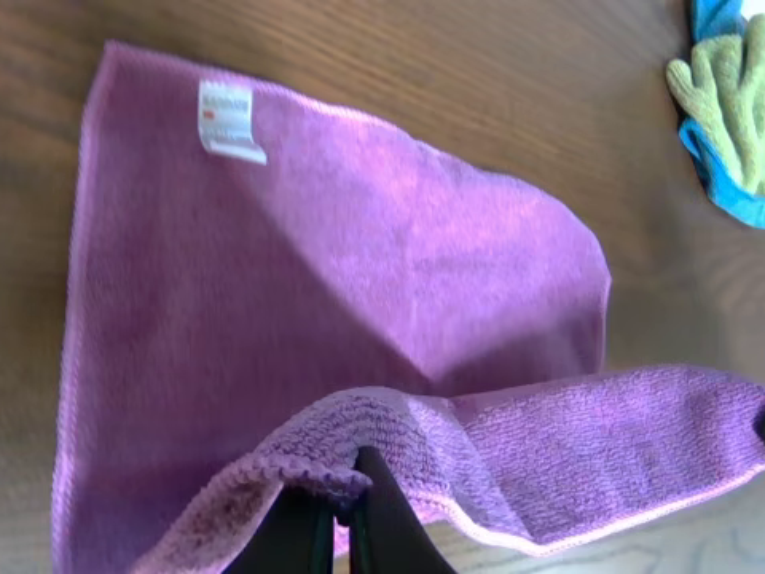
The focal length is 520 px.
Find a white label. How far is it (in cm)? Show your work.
Pixel: (225, 101)
Endpoints: (232, 86), (232, 157)
Span in pixels = 157 − 86 = 71 px
Actual span ≈ 2.7 cm
Distance from the camera = focal length × actual span ÷ span in pixels = 520 × 2.7 ÷ 71 = 19.8 cm
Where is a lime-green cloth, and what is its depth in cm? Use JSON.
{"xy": [745, 90], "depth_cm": 42.5}
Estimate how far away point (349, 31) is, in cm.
24.2
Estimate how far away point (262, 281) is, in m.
0.198
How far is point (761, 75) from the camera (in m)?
0.423
